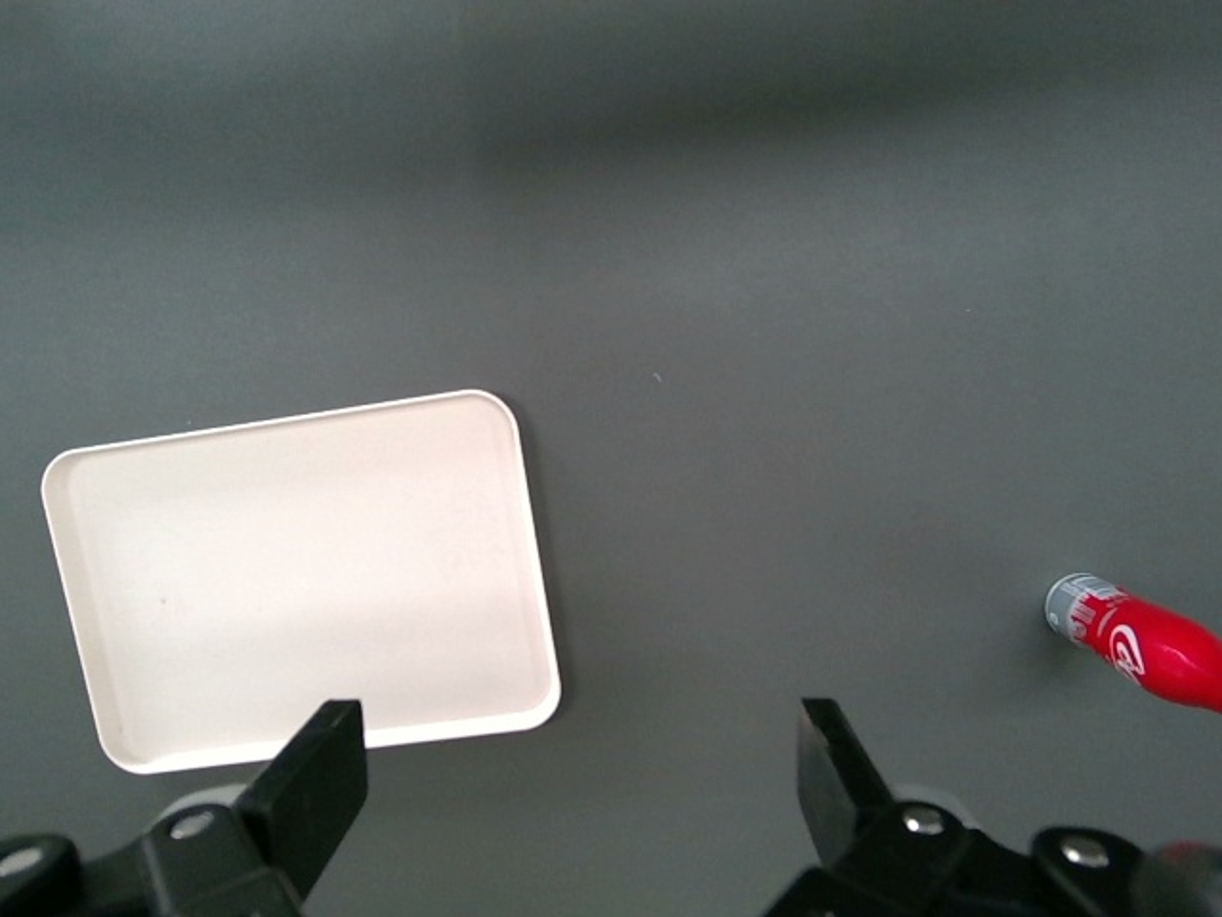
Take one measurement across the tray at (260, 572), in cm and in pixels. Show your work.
Real size ≈ 37.2 cm
Opposite edges: (73, 623), (538, 553)
Apparent size = √((538 − 73)² + (623 − 553)²) = 470 px
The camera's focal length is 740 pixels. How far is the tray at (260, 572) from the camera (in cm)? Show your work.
Distance from the camera = focal length × real size ÷ apparent size = 740 × 37.2 ÷ 470 = 58.6 cm
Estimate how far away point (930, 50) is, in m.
0.514
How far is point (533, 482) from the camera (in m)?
0.554
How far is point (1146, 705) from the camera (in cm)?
56.1
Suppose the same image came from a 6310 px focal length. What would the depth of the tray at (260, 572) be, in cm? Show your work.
Distance from the camera = focal length × real size ÷ apparent size = 6310 × 37.2 ÷ 470 = 499.4 cm
